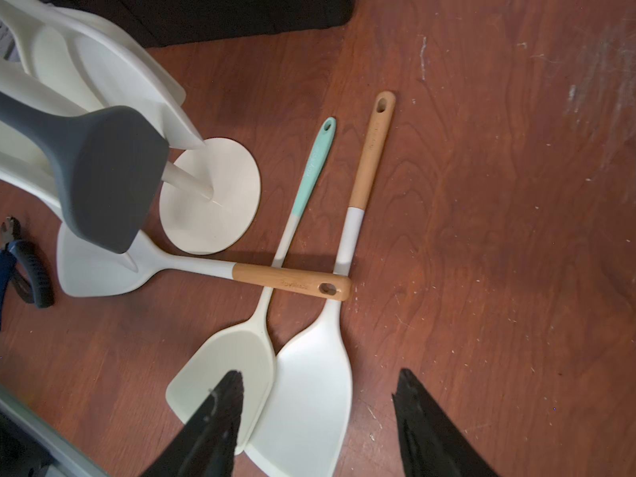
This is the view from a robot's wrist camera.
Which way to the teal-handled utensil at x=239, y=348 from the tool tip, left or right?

left

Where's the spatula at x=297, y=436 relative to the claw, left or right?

left

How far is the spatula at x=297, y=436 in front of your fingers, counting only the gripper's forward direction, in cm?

7.0

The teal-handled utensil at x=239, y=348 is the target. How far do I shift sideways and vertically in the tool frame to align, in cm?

8.3 to the left / 13.0 down

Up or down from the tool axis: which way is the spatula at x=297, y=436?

down

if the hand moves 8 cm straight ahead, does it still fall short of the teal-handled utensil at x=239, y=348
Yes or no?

Yes

